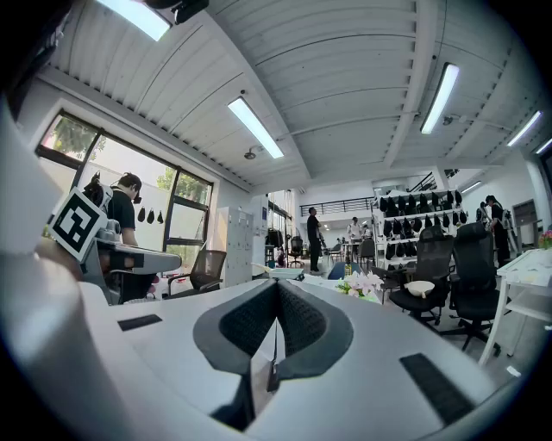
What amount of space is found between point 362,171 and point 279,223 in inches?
140.41

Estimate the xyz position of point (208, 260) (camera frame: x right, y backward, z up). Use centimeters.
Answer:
(-89.9, -153.7, -56.2)

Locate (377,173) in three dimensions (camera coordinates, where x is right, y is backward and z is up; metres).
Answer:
(2.348, -2.550, 1.034)

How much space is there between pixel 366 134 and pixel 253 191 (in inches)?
131.43

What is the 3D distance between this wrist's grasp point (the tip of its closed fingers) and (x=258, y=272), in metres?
3.452

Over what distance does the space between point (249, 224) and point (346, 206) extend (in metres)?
3.782

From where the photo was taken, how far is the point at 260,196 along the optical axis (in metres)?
4.680

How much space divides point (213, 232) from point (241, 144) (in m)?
1.922

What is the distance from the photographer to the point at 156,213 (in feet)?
6.324

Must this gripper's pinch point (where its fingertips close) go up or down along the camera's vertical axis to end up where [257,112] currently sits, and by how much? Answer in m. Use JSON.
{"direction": "up", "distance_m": 1.586}

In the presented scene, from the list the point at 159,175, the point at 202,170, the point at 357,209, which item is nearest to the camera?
the point at 159,175

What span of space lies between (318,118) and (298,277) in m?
2.161

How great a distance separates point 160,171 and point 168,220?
0.992 m

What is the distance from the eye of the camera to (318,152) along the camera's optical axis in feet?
8.137

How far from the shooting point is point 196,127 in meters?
1.717

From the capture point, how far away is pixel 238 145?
7.531 ft

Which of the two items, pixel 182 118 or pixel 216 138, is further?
pixel 216 138

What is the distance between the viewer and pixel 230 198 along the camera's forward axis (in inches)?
130.84

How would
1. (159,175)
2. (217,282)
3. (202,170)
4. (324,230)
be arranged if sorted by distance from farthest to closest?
(324,230) → (202,170) → (159,175) → (217,282)

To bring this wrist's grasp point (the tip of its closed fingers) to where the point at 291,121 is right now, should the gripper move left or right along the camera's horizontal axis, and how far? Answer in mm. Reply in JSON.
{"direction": "right", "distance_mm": 234}

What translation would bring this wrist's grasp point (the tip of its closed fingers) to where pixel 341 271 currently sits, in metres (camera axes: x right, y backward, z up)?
(0.792, -1.344, -0.619)

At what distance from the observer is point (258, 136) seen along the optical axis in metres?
1.676

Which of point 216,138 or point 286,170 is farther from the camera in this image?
point 286,170

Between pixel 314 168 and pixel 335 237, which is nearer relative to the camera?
pixel 314 168

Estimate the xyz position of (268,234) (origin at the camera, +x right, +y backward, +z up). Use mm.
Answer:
(-328, -4836, -648)

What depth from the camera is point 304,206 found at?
215.97 inches

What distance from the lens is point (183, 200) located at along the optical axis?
8.060ft
